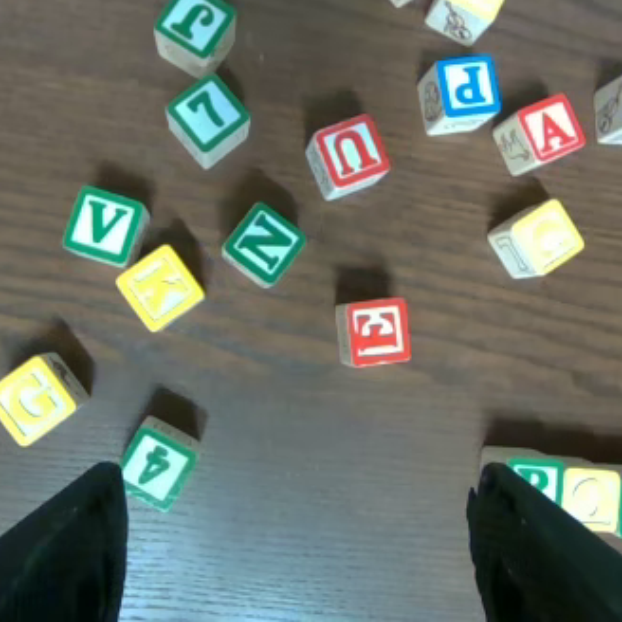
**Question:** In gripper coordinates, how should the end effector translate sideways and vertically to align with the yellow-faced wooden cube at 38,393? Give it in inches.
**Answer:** Go 4.5 inches to the left and 3.7 inches down.

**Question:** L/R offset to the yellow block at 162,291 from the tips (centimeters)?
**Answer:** About 6.1 centimeters to the left.

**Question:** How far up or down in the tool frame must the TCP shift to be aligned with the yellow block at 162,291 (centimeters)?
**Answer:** In the gripper's own frame, the vertical correction needed to align with the yellow block at 162,291 is 5.7 centimeters down.

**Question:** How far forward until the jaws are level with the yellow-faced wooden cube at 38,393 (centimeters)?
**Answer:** Roughly 15.3 centimeters.

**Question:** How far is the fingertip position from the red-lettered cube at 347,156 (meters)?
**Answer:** The gap is 0.226 meters.

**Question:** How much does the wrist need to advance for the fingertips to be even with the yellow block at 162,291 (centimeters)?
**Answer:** Approx. 18.2 centimeters.

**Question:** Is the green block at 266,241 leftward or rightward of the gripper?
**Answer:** Left, that's it.

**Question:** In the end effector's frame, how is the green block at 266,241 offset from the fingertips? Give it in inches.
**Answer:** Using the gripper's own axes, the move from the fingertips to the green block at 266,241 is 0.5 inches to the left, 1.5 inches down and 7.8 inches forward.

